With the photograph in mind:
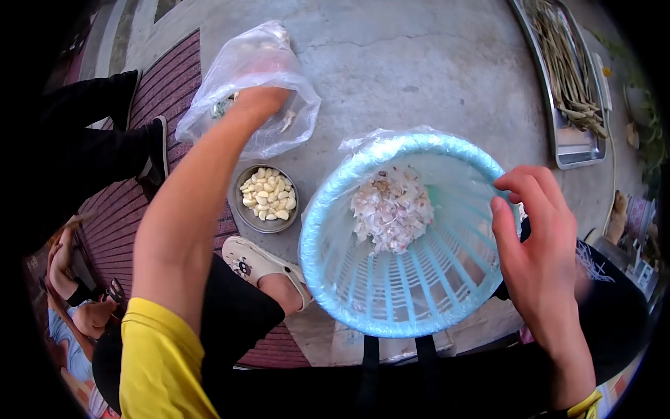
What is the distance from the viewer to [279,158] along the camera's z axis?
0.411 m

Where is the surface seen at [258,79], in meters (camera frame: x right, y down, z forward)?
(-0.109, -0.164, 0.208)

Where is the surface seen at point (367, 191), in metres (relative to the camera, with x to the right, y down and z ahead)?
(0.030, -0.033, 0.319)

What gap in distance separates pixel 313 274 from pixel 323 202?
0.081 metres

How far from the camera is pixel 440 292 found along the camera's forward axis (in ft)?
0.929

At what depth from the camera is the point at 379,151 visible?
169 millimetres

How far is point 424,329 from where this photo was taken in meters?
0.247

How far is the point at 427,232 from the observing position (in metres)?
0.383

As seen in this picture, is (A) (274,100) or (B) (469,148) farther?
(A) (274,100)

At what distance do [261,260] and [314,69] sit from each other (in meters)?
0.413

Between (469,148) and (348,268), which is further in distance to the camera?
(348,268)

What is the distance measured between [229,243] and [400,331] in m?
0.410

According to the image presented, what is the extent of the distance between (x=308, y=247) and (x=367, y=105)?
11.58 inches

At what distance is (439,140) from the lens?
16.3cm

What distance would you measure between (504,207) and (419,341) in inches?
11.20

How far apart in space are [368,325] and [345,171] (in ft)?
0.636

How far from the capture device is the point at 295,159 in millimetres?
412

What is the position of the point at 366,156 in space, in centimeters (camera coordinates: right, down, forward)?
(1.4, -4.5, 16.7)

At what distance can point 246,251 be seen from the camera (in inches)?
17.23

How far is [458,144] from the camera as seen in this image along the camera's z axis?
6.40 inches
